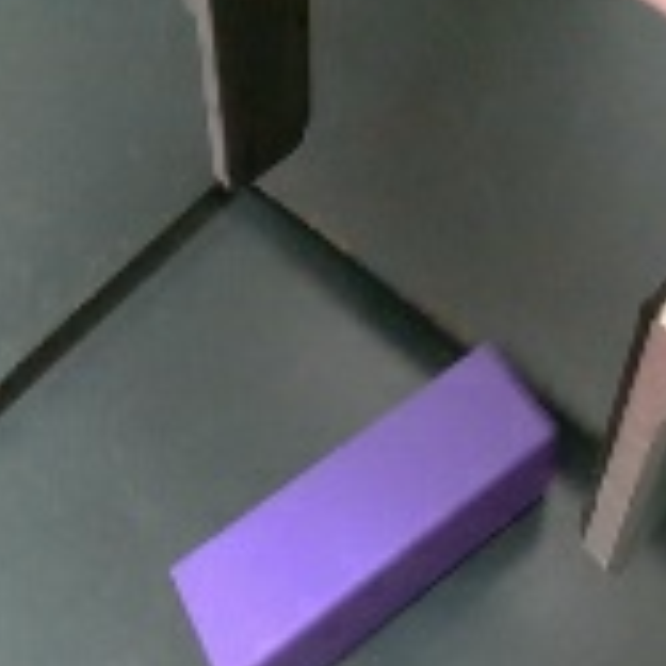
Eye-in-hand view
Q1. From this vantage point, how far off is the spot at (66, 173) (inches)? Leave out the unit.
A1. 11.2

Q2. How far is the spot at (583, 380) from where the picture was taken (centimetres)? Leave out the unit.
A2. 23.3

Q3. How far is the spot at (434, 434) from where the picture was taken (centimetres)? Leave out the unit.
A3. 22.3

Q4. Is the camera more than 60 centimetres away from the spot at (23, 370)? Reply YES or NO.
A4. NO

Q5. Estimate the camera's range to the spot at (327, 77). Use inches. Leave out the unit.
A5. 11.4

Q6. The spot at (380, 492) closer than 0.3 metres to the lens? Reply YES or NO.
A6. YES

